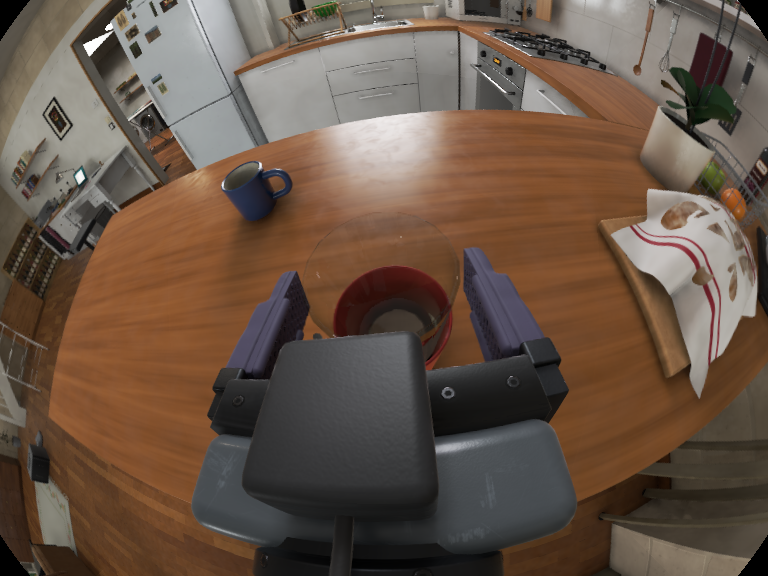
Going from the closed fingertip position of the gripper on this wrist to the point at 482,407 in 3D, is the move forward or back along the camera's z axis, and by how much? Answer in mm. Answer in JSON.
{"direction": "back", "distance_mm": 98}

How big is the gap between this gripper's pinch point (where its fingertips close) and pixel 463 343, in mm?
133

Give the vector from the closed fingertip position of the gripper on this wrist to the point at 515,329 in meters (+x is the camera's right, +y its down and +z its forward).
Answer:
(0.049, 0.020, -0.067)

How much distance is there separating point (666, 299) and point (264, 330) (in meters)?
0.412

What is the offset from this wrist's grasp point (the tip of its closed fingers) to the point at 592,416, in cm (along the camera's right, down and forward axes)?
(20.2, 12.9, 3.3)

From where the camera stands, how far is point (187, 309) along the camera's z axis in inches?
12.53

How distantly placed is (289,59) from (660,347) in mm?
2170

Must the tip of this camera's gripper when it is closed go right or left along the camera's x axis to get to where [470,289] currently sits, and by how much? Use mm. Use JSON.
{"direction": "right", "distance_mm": 47}

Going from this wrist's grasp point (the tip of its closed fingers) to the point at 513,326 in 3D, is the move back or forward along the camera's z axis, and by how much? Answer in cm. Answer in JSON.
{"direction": "back", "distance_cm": 6.6}

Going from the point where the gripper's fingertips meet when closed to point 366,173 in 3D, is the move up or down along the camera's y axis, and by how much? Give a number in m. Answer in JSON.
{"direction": "up", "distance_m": 0.168}

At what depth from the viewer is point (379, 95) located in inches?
63.68

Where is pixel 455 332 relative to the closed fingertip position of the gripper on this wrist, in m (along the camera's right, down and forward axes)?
(0.070, 0.048, 0.099)

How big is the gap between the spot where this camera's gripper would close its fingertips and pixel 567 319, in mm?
215

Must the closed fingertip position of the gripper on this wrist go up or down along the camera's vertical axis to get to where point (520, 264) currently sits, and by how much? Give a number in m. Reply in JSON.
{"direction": "up", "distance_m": 0.021}

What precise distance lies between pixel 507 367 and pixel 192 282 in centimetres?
42.1

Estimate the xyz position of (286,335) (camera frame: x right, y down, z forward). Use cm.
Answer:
(-4.9, 2.4, 13.0)

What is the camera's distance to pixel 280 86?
1.487m

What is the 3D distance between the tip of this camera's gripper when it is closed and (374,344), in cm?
10.6

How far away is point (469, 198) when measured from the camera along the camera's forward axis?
33.9 cm

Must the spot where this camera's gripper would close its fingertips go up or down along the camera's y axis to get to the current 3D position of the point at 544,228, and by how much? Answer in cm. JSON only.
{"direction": "up", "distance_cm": 7.0}
